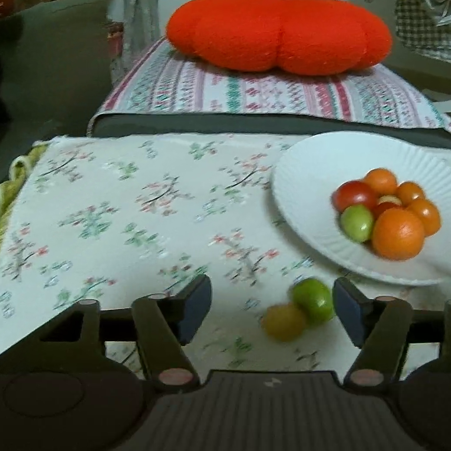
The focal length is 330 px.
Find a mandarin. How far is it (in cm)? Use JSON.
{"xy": [398, 235], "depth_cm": 22.7}
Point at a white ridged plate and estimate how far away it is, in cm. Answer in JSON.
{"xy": [306, 176], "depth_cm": 31.7}
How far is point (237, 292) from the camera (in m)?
0.235
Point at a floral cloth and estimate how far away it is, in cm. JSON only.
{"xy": [116, 221], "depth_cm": 27.3}
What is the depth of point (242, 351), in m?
0.199
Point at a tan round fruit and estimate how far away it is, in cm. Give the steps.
Location: (285, 323)
Opposite edges: (266, 311), (303, 331)
Apparent size = sqrt((303 - 266)^2 + (331 - 311)^2) = 42 px
Actual size: about 2.8 cm
Distance = focal length * actual size / apparent size = 330 * 2.8 / 42 = 22.0 cm
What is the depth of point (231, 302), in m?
0.229
